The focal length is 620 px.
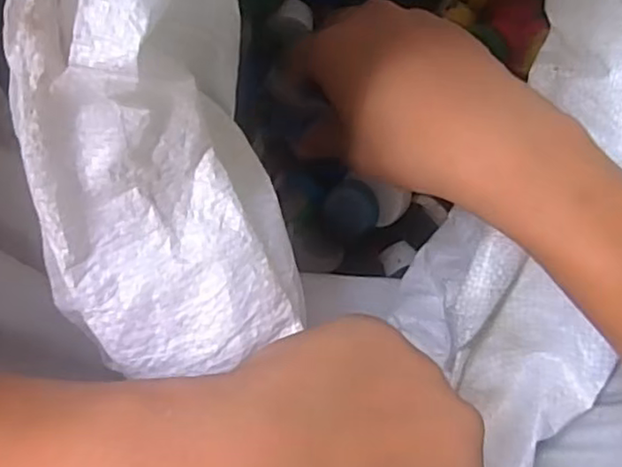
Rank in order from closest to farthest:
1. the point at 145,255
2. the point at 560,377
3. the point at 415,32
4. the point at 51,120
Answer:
1. the point at 51,120
2. the point at 145,255
3. the point at 415,32
4. the point at 560,377

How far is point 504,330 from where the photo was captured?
277mm

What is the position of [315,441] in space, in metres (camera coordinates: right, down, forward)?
(0.001, 0.050, 0.157)

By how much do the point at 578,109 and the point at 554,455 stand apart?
0.154 meters

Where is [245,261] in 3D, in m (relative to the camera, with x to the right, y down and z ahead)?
(-0.020, 0.008, 0.193)

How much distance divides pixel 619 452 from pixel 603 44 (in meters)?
0.180

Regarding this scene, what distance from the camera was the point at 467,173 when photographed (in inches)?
8.75

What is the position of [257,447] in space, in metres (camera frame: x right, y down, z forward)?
(-0.012, 0.049, 0.150)

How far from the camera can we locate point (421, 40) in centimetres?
24.1

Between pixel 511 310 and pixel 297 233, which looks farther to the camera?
pixel 297 233

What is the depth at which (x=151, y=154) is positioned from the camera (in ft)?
0.585

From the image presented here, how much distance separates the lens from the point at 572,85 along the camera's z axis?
0.275 metres

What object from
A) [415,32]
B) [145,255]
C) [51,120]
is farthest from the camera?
[415,32]

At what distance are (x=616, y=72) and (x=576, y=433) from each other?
0.520ft

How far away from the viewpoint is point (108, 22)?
0.133 metres

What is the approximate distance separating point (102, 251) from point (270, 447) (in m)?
0.075

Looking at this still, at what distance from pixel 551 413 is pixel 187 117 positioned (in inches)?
7.66

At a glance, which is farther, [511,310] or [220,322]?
[511,310]

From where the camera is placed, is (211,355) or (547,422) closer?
(211,355)

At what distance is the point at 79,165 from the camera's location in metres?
0.172

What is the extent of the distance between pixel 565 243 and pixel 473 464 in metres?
0.083

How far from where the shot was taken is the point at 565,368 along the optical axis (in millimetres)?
272

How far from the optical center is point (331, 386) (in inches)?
6.57
